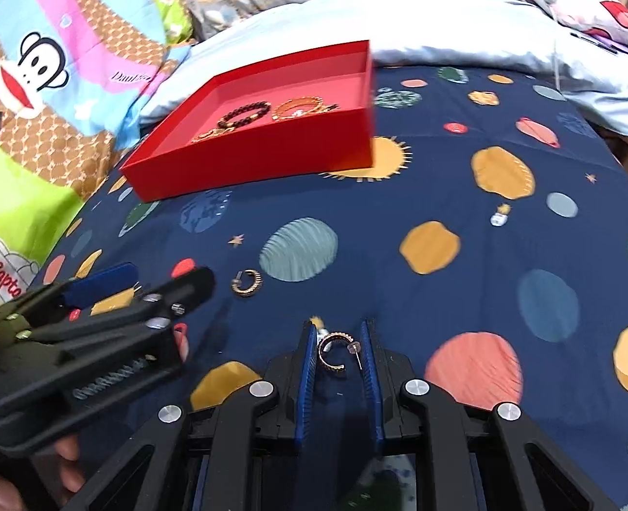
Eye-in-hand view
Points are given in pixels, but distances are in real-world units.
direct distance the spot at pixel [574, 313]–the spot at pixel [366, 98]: 18.7 cm.
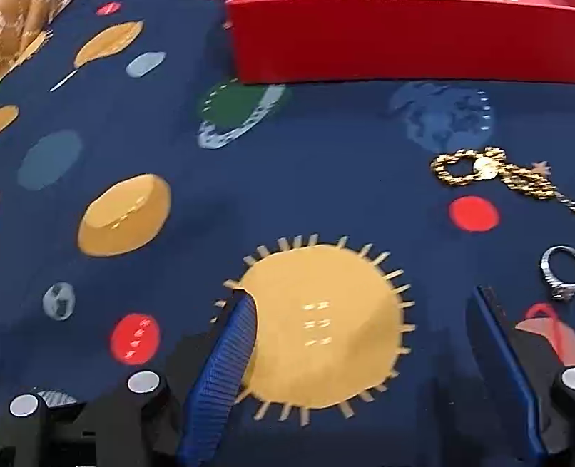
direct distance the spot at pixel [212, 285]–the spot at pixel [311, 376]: 4.9 cm.
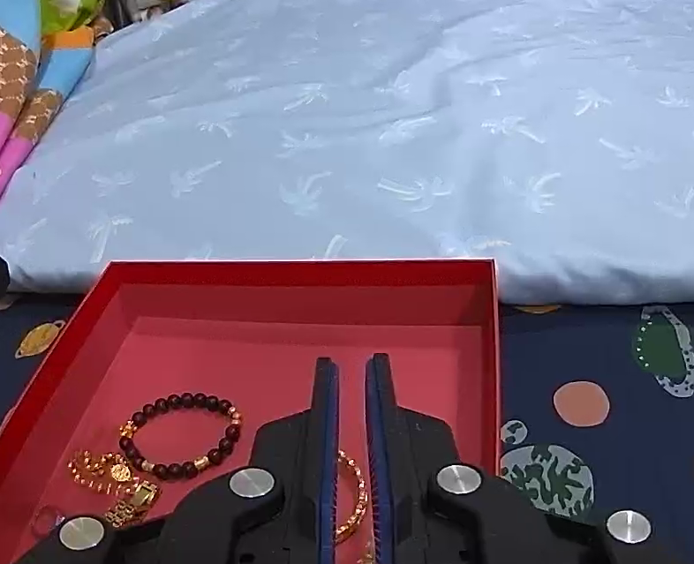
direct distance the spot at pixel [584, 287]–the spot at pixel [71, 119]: 56.9 cm.
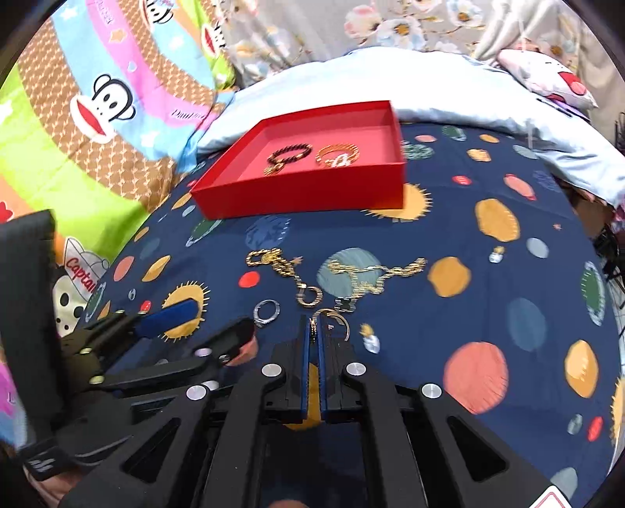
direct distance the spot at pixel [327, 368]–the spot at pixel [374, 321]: 8.6 cm.
